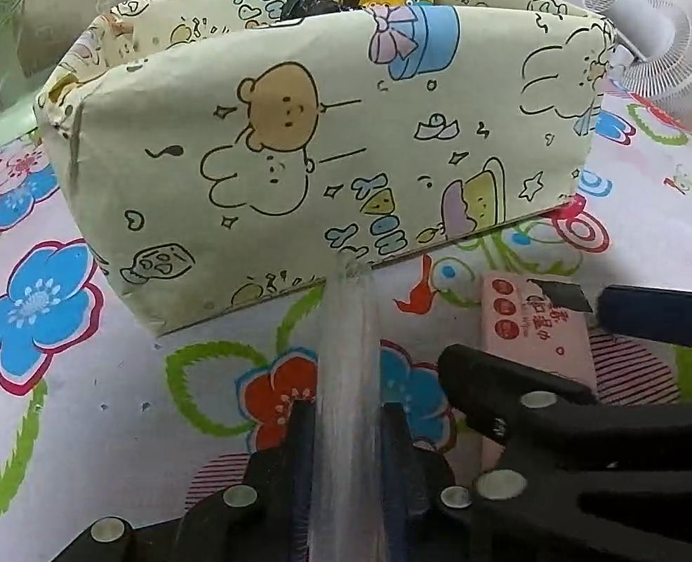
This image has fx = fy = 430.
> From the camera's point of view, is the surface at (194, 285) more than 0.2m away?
No
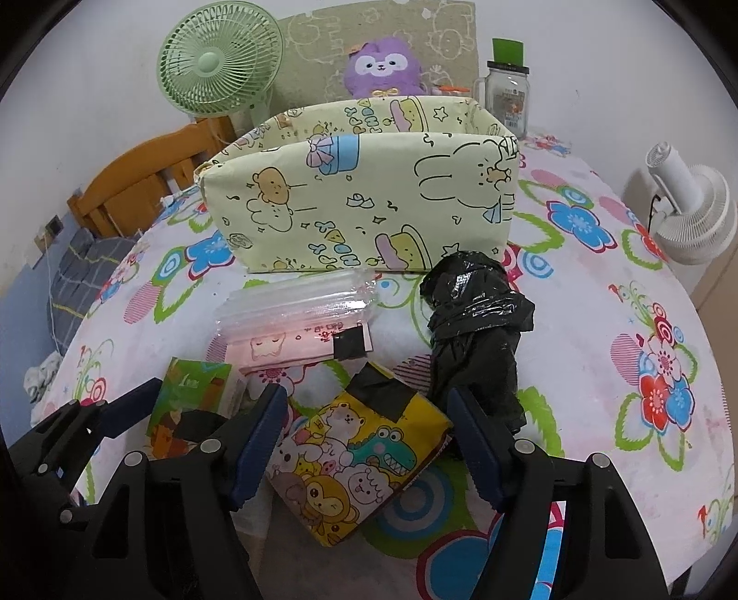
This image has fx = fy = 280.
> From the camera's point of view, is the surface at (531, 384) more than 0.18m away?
No
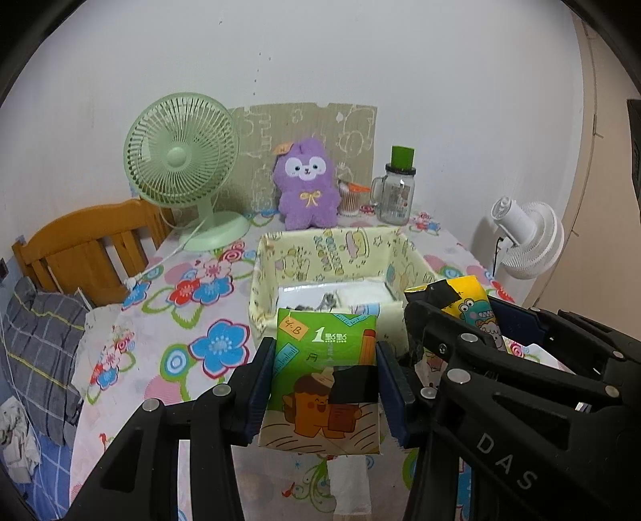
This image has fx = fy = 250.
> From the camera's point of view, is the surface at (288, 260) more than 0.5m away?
No
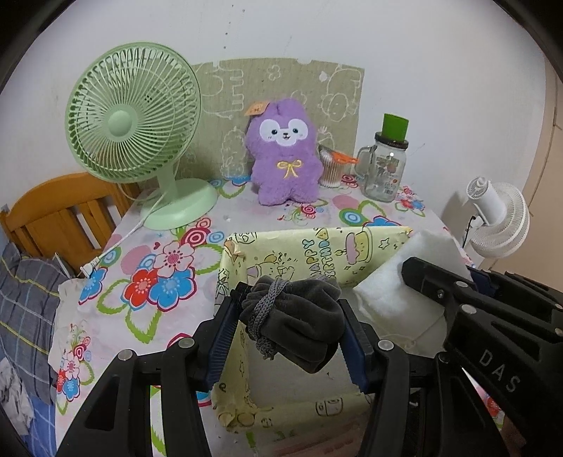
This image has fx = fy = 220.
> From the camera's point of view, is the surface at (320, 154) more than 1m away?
No
